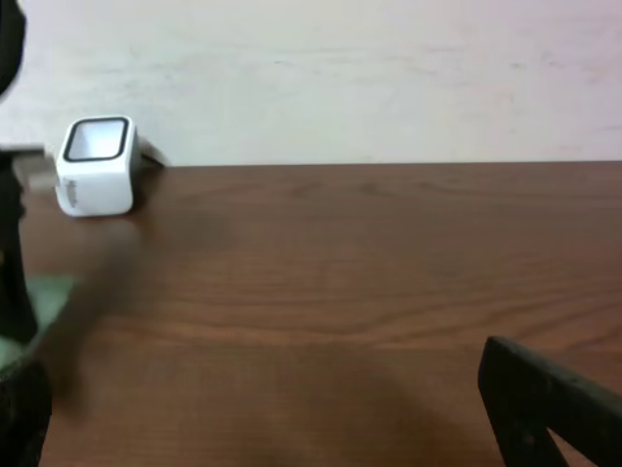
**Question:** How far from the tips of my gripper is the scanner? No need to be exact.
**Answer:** It measures 428 millimeters.

